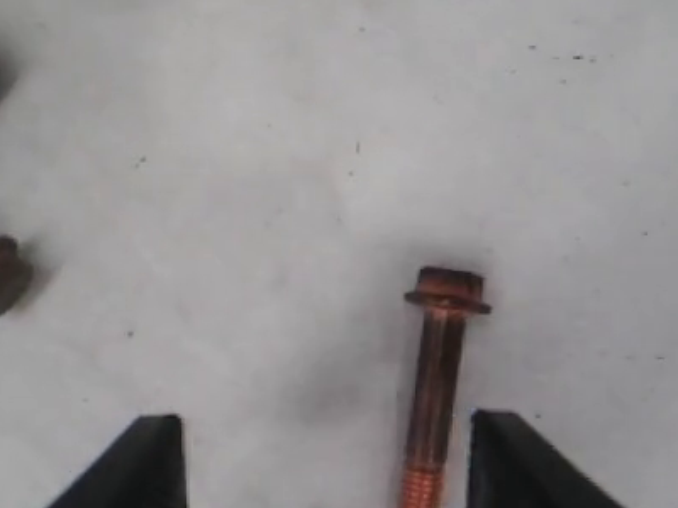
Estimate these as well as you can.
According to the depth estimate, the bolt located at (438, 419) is 0.193 metres from the camera.
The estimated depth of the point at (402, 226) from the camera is 0.205 metres.
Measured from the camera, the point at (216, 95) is 0.202 metres away.
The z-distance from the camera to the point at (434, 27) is 0.209 metres.
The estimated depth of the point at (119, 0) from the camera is 0.201 metres.
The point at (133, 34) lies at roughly 0.201 metres from the camera.
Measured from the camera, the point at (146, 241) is 0.198 metres away.
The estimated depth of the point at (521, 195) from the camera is 0.208 metres.
